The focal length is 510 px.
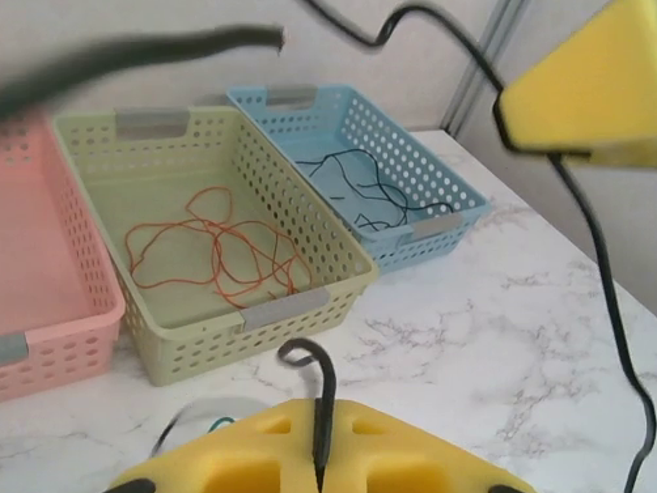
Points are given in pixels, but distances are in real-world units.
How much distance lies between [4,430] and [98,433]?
0.204 feet

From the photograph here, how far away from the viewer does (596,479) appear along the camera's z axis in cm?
45.7

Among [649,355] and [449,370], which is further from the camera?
[649,355]

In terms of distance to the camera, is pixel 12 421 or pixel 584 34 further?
pixel 12 421

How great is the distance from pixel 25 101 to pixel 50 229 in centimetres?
17.0

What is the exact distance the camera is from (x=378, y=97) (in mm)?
843

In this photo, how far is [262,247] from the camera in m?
0.553

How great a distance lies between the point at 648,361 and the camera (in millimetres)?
607

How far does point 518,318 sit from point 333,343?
24.3cm

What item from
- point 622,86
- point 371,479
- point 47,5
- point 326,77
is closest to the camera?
point 371,479

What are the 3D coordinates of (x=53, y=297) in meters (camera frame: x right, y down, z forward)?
(-0.238, 0.044, 0.431)

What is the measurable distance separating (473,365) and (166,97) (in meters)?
0.482

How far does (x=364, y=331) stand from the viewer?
20.14 inches

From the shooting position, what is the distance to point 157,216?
1.779 ft

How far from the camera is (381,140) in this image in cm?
71.6

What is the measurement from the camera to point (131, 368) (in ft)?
1.335

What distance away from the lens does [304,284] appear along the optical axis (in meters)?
0.529

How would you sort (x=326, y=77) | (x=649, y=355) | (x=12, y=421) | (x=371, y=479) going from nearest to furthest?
1. (x=371, y=479)
2. (x=12, y=421)
3. (x=649, y=355)
4. (x=326, y=77)

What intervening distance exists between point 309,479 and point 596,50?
4.20 inches

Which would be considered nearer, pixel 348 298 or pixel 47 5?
pixel 348 298

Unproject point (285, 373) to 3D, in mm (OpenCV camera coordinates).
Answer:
(-38, 113, 447)

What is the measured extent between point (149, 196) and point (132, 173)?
0.116ft

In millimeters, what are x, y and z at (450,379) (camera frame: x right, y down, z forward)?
(120, 131, 496)
